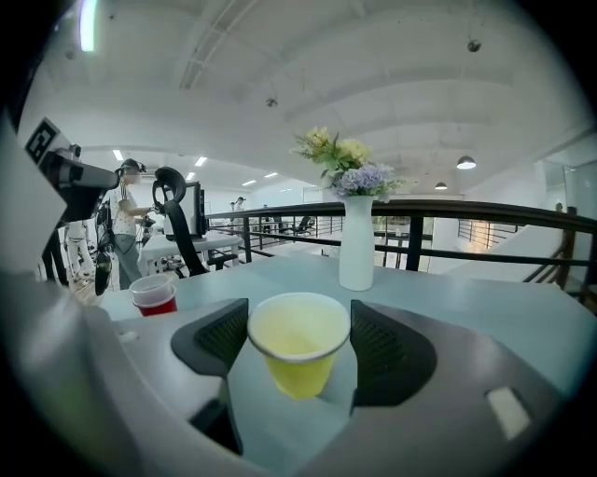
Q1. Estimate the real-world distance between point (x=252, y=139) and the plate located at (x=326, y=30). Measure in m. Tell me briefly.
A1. This image doesn't seem to have a plate in it.

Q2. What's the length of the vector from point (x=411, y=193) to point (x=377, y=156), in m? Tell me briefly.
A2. Roughly 2.3 m in a straight line.

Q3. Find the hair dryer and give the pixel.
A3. No hair dryer in view, so I can't say.

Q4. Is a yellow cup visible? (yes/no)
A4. Yes

